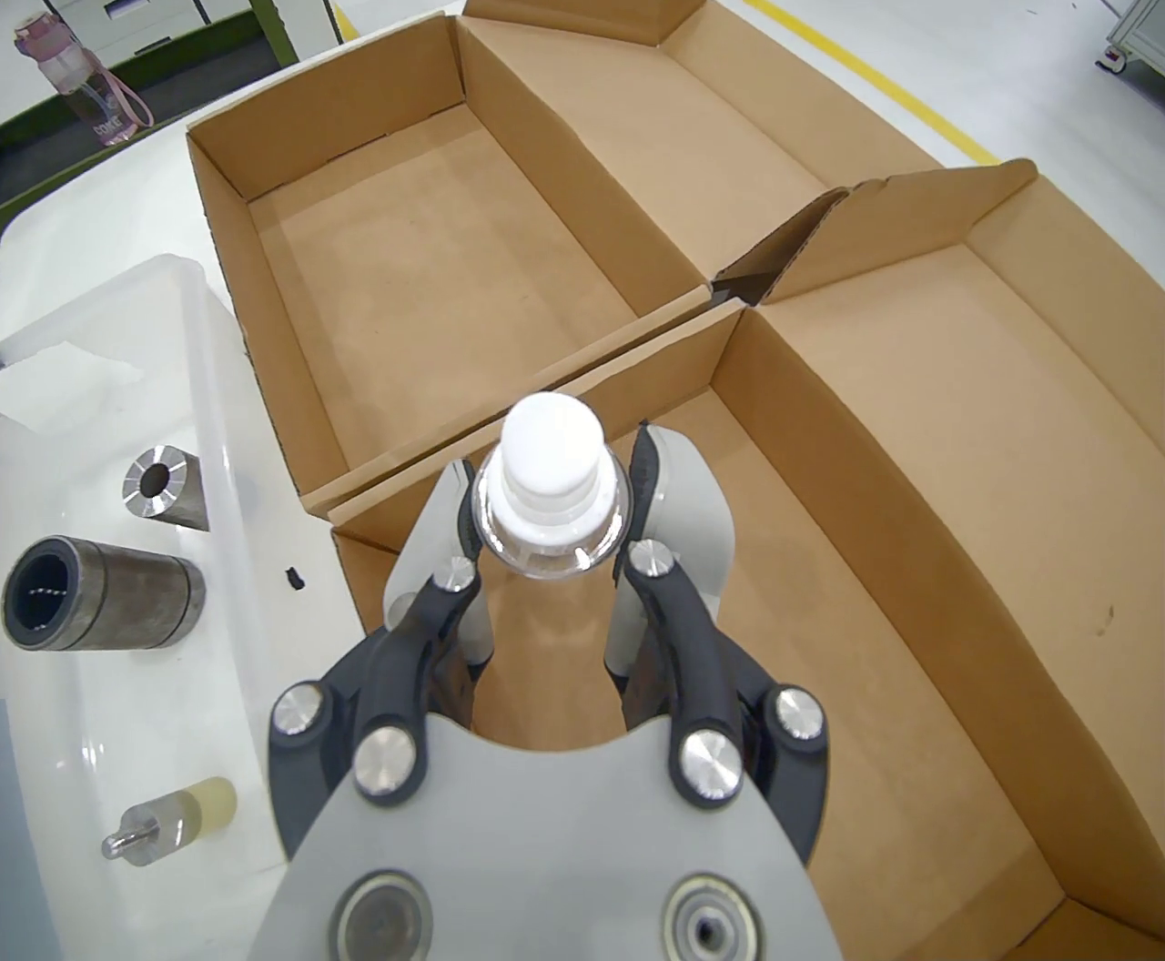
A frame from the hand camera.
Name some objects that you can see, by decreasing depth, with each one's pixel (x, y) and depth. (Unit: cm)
open cardboard box: [420, 229]; 31.4 cm
metal cylindrical bearing: [164, 483]; 21.7 cm
small black plastic piece: [697, 680]; 6.8 cm

